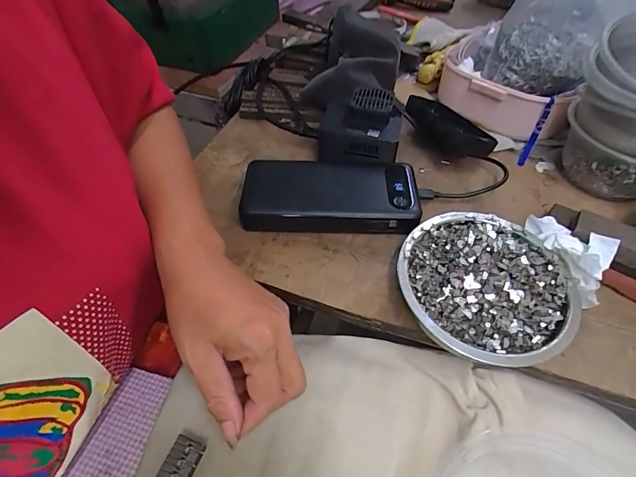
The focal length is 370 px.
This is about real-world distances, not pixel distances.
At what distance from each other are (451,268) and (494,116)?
0.21 meters

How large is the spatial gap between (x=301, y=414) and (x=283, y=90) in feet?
1.17

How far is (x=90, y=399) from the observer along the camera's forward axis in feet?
0.74

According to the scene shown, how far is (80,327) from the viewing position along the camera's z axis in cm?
19.8

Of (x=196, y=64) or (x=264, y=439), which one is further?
(x=196, y=64)

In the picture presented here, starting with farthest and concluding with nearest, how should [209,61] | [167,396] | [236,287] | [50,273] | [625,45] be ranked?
[209,61] → [625,45] → [167,396] → [236,287] → [50,273]

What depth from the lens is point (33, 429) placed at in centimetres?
20.3

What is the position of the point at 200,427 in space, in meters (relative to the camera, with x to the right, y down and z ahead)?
(-0.079, 0.127, 0.249)

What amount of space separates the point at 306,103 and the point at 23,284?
332 mm

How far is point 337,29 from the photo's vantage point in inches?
17.52

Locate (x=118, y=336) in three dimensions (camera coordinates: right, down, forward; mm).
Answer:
(-123, 61, 228)

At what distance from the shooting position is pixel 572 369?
252mm

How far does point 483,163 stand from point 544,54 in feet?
0.39

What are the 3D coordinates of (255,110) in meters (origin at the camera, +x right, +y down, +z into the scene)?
(-0.073, -0.149, 0.428)

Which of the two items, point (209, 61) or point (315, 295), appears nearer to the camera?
point (315, 295)

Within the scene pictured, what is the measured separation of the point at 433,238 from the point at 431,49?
12.65 inches

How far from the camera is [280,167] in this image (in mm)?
346

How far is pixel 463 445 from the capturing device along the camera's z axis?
0.24 m

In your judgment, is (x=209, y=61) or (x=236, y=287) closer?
(x=236, y=287)

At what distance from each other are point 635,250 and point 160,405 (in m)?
0.37

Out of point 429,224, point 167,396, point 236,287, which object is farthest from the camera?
point 429,224

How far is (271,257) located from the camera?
309 millimetres

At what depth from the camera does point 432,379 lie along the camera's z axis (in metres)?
0.27
